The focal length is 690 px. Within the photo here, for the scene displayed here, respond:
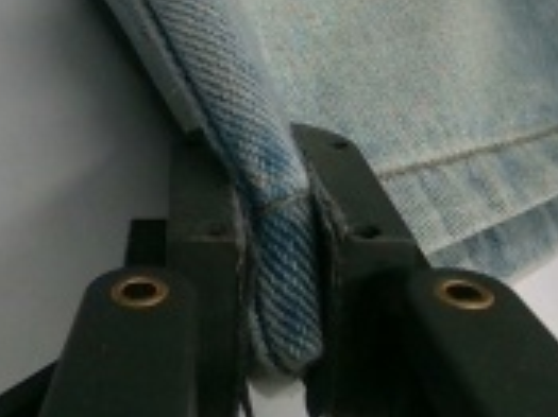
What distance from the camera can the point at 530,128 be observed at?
0.597ft

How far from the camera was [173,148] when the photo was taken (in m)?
0.116

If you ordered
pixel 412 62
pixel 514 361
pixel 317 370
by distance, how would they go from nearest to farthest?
pixel 514 361, pixel 317 370, pixel 412 62

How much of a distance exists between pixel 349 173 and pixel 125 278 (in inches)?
1.42

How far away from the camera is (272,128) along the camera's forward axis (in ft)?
0.302

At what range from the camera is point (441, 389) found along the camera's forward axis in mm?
66

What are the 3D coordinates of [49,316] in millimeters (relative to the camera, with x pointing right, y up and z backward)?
(-35, -16, -103)

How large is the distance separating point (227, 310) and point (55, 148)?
5.3cm

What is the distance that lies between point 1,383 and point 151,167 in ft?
0.148

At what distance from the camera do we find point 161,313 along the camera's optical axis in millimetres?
67

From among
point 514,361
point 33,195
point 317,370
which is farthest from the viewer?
point 33,195

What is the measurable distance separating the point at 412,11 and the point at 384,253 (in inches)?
4.37

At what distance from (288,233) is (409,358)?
0.076 feet

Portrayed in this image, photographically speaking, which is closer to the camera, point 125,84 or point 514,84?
point 125,84

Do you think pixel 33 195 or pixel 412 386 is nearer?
pixel 412 386

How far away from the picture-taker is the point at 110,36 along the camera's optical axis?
12.7 cm

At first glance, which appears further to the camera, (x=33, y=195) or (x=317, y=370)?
(x=33, y=195)

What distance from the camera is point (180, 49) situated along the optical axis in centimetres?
9.1

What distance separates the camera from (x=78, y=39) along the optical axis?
12.6 cm

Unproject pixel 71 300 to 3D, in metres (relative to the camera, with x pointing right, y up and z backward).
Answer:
(-0.032, -0.014, -0.106)

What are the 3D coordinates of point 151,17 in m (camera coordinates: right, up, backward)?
(-0.018, 0.026, -0.092)

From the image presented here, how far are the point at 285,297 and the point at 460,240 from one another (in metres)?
0.075

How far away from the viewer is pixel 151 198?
121 millimetres
